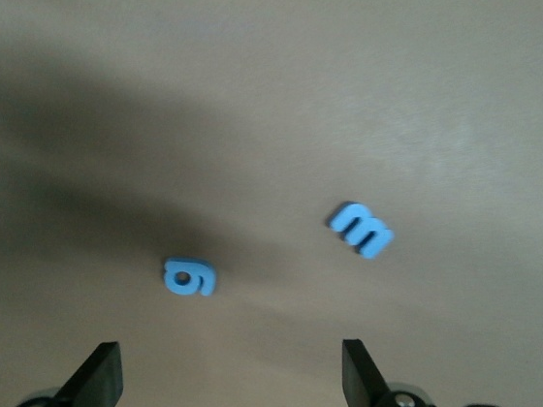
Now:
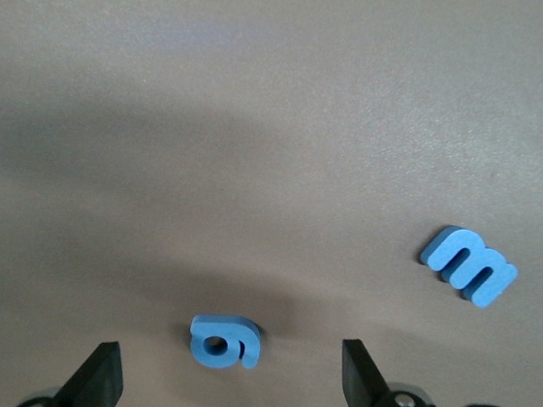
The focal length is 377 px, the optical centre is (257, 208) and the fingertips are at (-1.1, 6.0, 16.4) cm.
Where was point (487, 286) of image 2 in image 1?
[372, 244]
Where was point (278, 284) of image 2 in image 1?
[229, 236]
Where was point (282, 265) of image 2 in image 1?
[232, 223]
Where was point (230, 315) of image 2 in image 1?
[195, 258]
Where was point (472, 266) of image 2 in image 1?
[363, 229]
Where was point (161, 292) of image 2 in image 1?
[144, 237]
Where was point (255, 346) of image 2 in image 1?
[211, 280]
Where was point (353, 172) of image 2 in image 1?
[284, 159]
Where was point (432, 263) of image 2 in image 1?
[336, 226]
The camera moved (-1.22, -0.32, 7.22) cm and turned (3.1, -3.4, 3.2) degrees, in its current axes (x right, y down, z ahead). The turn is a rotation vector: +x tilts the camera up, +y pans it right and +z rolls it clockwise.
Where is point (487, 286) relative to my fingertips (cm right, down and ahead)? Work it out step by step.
Match in image 1: (372, 244)
Lens distortion: small
Without the rotation = (372, 244) rotated by (-3.1, 3.4, -3.2) degrees = (400, 258)
Shift in x = 400 - 487 = -87 px
Pixels from centre = 400 - 257 = 143 px
Depth = (focal length × move right - pixels from centre × move ahead) / shift = (377 × (-1.22) - 143 × 7.22) / (-87) = (-459.94 - 1032.46) / (-87) = -1492.4 / (-87) = 17.2 cm
Right of the camera ≈ 10.7 cm
Down from the camera ≈ 3.6 cm
From the fingertips = (right, down, depth) - fingertips = (10.7, 3.6, 17.2) - (-1.1, 6.0, 16.4) = (11.8, -2.4, 0.8) cm
Between the fingers? no
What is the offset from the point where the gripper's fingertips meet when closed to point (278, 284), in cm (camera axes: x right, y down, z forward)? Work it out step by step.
Match in image 1: (229, 236)
Lens distortion: small
Without the rotation = (229, 236) rotated by (-3.1, 3.4, -3.2) degrees = (254, 257)
Shift in y = 257 - 284 = -27 px
Pixels from centre = 257 - 208 = 49 px
Depth = (focal length × move down - pixels from centre × move ahead) / shift = (377 × (-0.32) - 49 × 7.22) / (-27) = (-120.64 - 353.78) / (-27) = -474.42 / (-27) = 17.6 cm
Right of the camera = (x - centre x) × depth / focal length = (278 - 257) × 17.6 / 377 = 1.0 cm
Down from the camera = (y - centre y) × depth / focal length = (284 - 208) × 17.6 / 377 = 3.5 cm
From the fingertips = (right, down, depth) - fingertips = (1.0, 3.5, 17.6) - (-1.1, 6.0, 16.4) = (2.1, -2.5, 1.2) cm
Between the fingers? no
